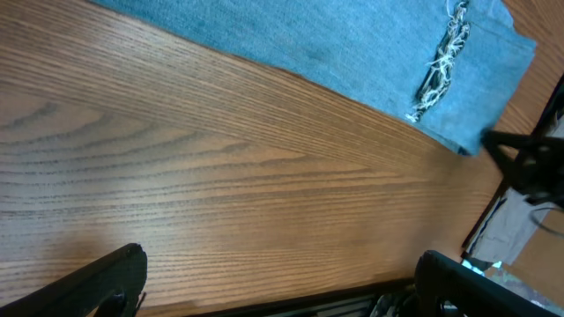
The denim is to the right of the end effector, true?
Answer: Yes
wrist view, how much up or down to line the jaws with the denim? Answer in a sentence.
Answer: Looking through the wrist camera, the vertical separation between the gripper's forward line and the denim is 0.05 m up.
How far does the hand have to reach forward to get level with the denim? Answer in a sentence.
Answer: Only counting the approach direction, the denim is forward of the fingertip plane by 0.22 m.
